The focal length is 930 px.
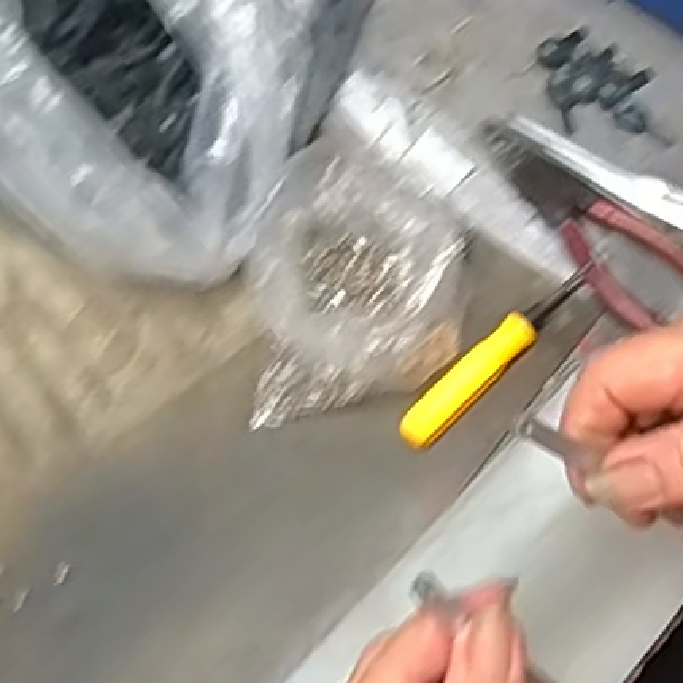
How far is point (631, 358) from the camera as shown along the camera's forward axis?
24.8cm

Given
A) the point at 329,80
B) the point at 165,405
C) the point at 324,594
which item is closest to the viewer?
the point at 324,594

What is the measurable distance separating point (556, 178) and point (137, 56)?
208 mm

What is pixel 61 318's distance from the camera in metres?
0.433

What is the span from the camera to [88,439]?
0.406m

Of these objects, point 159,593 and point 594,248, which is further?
point 594,248

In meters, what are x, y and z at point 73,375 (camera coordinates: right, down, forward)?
(-0.110, 0.015, 0.420)

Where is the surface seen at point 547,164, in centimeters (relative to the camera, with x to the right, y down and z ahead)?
(10.1, -8.6, 44.7)

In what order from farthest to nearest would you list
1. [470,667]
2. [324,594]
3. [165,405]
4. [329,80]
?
[329,80] → [165,405] → [324,594] → [470,667]

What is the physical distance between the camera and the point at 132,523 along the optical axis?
0.386m

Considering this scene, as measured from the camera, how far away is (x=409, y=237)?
39.2 centimetres

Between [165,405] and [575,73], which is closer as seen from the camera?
[165,405]

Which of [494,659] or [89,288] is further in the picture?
[89,288]

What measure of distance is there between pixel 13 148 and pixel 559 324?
0.773 feet

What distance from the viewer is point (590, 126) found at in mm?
457

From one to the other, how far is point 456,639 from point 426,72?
12.62 inches

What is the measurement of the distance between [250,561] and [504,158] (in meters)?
0.223

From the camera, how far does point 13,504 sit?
39.6cm

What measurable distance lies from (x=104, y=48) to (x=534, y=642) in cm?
34.4

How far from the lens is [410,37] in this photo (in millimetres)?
494

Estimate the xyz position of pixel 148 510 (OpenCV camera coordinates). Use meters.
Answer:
(-0.074, 0.068, 0.387)

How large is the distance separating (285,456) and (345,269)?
3.49 inches

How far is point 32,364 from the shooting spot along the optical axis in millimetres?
423
